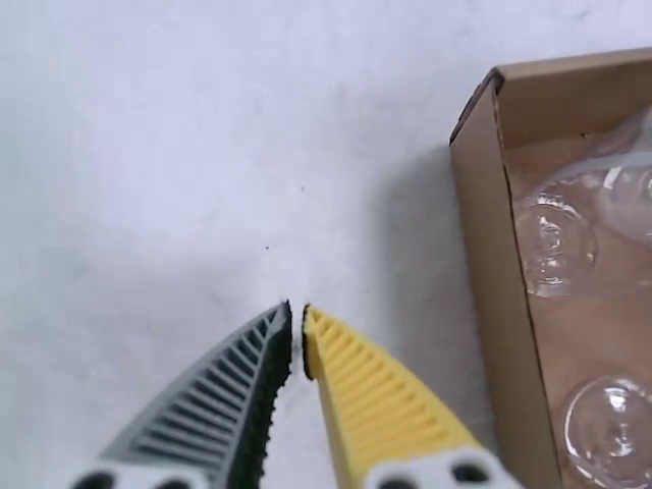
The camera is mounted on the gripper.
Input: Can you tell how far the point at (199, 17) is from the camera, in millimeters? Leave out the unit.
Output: 184
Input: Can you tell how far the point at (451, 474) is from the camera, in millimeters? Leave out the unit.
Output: 73
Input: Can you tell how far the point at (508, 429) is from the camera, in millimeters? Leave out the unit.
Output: 142
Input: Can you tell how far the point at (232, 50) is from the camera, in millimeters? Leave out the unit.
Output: 181
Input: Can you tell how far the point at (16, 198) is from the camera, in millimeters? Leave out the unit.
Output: 171
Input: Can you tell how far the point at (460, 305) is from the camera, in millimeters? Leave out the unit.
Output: 165
